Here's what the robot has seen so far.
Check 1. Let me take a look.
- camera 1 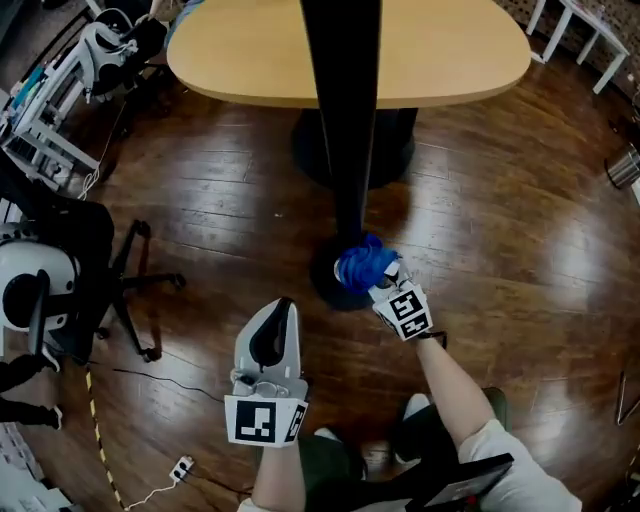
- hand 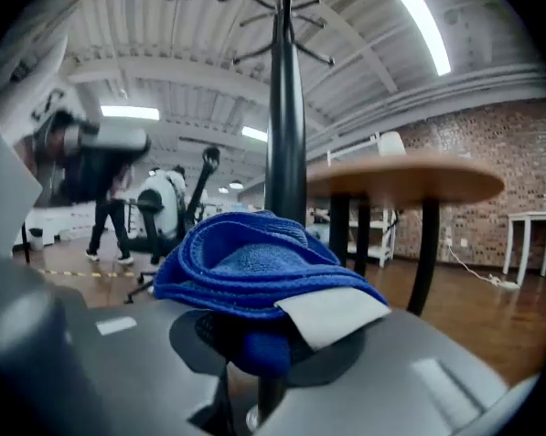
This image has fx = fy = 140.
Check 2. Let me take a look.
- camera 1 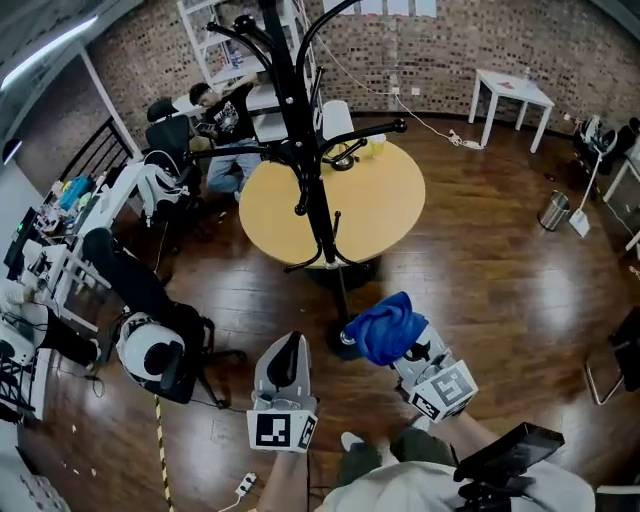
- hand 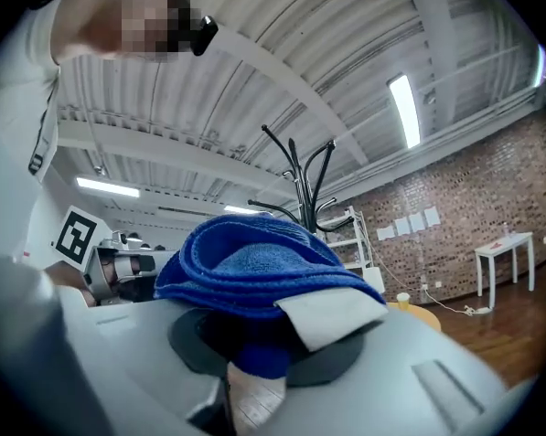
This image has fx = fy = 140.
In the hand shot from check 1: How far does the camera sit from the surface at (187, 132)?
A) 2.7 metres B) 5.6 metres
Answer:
A
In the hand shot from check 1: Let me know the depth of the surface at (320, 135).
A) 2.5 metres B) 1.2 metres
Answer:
A
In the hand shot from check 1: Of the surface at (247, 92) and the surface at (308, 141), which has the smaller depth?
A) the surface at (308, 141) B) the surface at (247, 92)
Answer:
B
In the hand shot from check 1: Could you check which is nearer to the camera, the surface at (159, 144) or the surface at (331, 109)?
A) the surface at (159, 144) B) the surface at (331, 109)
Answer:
B
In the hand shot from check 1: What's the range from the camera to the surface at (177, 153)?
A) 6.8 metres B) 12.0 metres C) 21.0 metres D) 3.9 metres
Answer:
D
